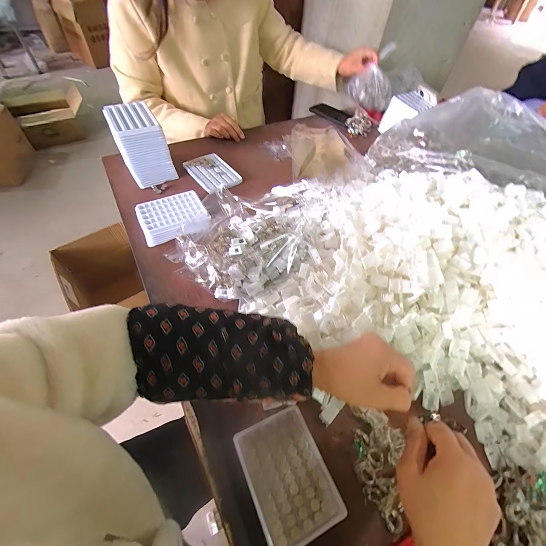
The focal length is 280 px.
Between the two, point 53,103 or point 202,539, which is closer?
point 202,539

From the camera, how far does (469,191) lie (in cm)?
47.3

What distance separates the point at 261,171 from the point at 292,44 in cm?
57.3

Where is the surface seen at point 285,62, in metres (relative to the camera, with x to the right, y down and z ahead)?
(0.043, -0.744, 0.988)

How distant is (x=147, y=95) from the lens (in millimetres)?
812

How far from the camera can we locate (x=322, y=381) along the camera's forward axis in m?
0.293

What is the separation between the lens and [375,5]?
868mm

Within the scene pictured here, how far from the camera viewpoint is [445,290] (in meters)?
0.424

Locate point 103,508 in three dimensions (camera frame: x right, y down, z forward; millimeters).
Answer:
(-135, 188, 223)

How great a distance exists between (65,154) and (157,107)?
1584mm

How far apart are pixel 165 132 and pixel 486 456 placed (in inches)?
38.63

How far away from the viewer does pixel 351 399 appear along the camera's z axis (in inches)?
11.30

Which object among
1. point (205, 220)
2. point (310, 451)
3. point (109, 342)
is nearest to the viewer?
point (109, 342)

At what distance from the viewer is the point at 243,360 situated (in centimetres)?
28.5

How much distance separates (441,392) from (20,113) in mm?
2632

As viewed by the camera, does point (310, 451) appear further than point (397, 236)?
No

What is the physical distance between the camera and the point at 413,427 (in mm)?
304

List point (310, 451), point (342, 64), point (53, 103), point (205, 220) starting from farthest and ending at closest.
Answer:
point (53, 103), point (342, 64), point (205, 220), point (310, 451)

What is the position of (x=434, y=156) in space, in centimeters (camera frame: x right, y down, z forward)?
(34.7, -24.9, 60.0)

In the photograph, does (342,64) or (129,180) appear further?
(342,64)

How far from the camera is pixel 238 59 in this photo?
85.5 centimetres

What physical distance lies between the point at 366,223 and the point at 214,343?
0.352m

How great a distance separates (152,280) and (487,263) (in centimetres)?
55.3
